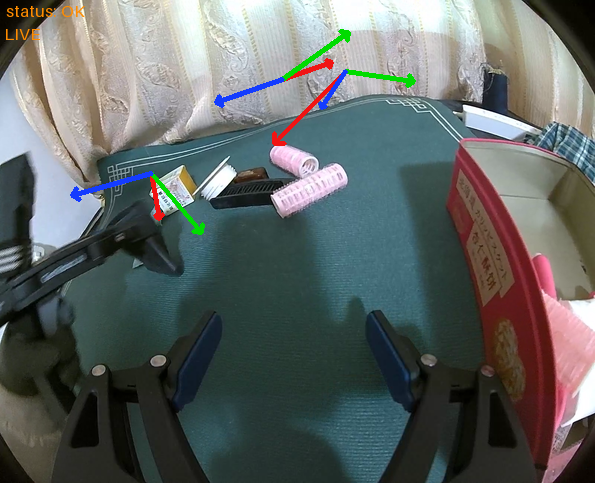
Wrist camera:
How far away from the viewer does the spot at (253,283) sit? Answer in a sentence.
The distance from the camera to the spot at (253,283) is 17.3 cm.
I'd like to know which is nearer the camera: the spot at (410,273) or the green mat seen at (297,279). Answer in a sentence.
Out of the spot at (410,273) and the green mat seen at (297,279), closest to the camera is the spot at (410,273).
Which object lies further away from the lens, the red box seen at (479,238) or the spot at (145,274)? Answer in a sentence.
Given the red box seen at (479,238) and the spot at (145,274), the farther one from the lens is the spot at (145,274).
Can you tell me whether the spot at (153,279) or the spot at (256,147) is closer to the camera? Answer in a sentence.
Looking at the spot at (153,279) and the spot at (256,147), the camera sits closer to the spot at (153,279).
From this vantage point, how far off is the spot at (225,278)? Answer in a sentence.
The spot at (225,278) appears at a camera distance of 18.5 cm.
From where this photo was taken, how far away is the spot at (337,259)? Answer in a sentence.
Relative to the camera, the spot at (337,259) sits at a depth of 16.3 cm.
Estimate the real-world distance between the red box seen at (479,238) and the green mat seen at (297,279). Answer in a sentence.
The real-world distance between the red box seen at (479,238) and the green mat seen at (297,279) is approximately 12.8 cm.
